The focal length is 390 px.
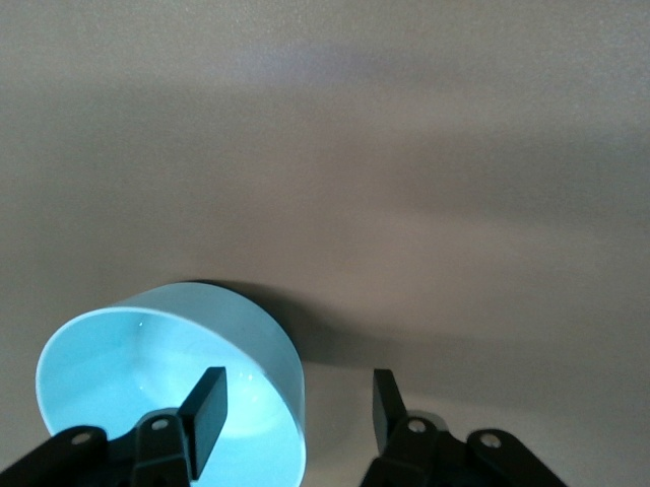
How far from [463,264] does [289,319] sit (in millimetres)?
81

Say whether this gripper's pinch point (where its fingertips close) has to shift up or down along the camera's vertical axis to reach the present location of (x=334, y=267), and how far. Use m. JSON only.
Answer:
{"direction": "up", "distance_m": 0.050}

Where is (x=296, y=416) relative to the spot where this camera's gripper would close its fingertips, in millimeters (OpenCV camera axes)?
(-1, 2, -22)

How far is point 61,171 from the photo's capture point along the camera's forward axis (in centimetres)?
17.6

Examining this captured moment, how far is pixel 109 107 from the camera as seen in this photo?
16.1 centimetres

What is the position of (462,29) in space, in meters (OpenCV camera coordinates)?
(0.045, -0.072, 0.130)

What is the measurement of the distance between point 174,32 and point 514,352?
7.46 inches

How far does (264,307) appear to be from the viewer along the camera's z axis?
18.3cm

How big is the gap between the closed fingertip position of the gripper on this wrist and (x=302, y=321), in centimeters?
3.1

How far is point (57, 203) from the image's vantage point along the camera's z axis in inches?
7.19

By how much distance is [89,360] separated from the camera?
0.18 metres

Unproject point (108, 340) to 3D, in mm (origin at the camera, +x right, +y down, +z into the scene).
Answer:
(-106, 46, 189)

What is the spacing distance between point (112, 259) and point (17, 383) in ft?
0.40

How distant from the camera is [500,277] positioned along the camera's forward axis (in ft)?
0.52

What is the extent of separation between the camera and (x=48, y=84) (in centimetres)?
16.2

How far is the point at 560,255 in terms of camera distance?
15.2 centimetres

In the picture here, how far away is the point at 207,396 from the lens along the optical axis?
0.13m

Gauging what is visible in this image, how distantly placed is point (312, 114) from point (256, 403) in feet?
0.48

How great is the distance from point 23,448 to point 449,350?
28.0 centimetres

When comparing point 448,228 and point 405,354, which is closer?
point 448,228

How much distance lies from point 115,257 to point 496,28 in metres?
0.19

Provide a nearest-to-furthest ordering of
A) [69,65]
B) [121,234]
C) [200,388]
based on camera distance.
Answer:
[200,388] < [69,65] < [121,234]

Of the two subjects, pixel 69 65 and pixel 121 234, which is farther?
pixel 121 234

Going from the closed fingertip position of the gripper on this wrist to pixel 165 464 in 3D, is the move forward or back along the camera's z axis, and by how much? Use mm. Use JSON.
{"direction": "back", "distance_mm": 74}

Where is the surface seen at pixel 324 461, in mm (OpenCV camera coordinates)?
(-2, 118, 213)

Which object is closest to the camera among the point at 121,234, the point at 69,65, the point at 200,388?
the point at 200,388

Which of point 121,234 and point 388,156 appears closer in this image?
point 388,156
